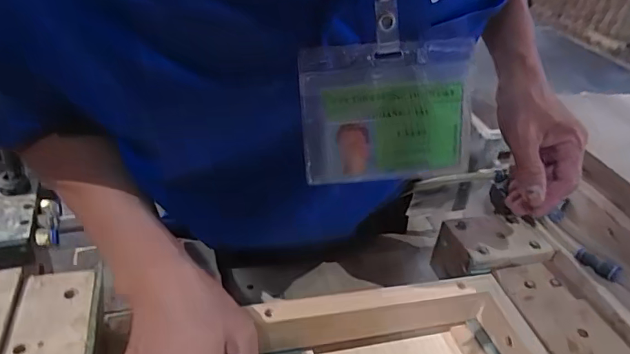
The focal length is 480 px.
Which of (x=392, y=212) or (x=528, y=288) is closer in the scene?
(x=528, y=288)

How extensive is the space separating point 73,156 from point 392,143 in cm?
26.4

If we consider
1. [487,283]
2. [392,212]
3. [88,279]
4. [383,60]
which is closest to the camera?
[383,60]

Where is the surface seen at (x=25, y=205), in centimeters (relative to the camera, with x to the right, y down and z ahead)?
(-27.3, 2.6, 45.5)

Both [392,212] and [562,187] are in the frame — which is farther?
[392,212]

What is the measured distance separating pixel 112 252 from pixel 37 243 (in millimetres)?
88

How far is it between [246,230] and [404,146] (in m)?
0.21

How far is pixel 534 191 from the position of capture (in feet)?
1.54

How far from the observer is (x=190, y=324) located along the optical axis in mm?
352

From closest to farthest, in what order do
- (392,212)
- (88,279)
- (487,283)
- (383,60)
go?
(383,60)
(88,279)
(487,283)
(392,212)

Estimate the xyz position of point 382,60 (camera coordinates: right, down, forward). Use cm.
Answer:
(3.9, -6.7, 27.6)

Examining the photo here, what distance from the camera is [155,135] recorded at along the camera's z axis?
12.74 inches

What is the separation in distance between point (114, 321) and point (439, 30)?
0.41 m

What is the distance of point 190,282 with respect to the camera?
14.38 inches

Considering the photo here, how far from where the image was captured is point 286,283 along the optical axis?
1.761ft

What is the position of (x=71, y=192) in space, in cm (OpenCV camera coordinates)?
(-20.4, 1.3, 40.4)

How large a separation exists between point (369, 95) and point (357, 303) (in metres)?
0.24

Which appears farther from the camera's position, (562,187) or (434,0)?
(562,187)

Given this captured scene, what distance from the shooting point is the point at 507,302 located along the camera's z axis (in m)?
0.46

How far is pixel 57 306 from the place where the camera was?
0.41 m

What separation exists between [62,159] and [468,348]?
40.7 cm

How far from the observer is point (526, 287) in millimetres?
479

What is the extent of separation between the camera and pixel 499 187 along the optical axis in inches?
21.97
